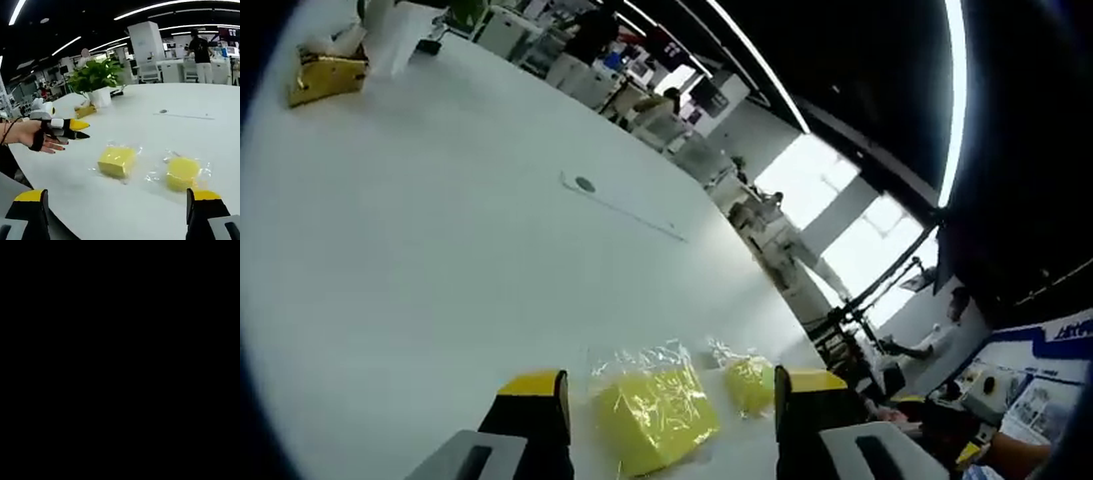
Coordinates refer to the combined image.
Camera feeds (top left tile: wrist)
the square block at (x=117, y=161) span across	9.4 centimetres
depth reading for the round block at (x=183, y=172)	26.5 centimetres
